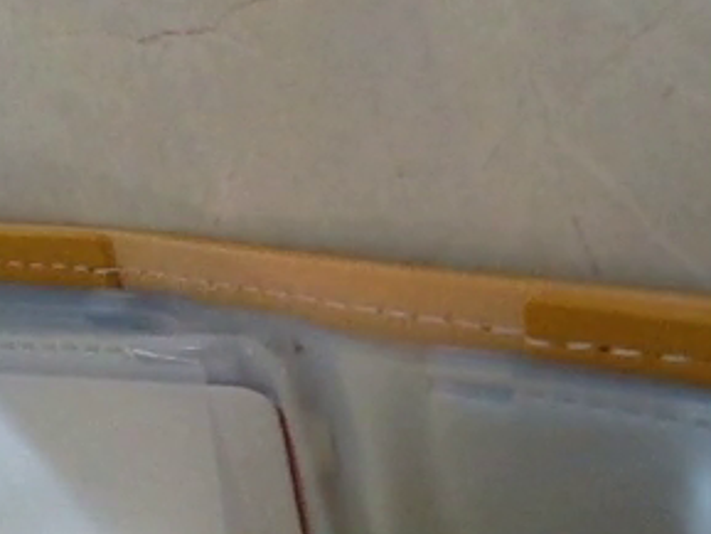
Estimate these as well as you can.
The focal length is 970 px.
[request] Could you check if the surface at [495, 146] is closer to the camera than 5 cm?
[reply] No.
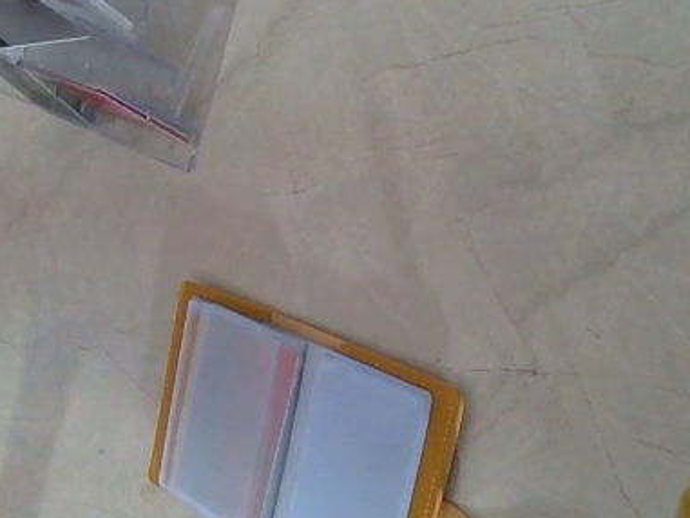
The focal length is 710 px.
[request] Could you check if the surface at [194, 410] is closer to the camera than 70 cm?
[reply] Yes.
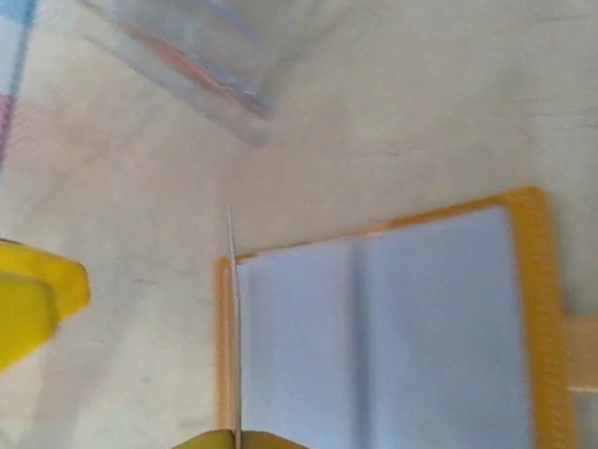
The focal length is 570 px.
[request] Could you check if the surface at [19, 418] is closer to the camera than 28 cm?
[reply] No.
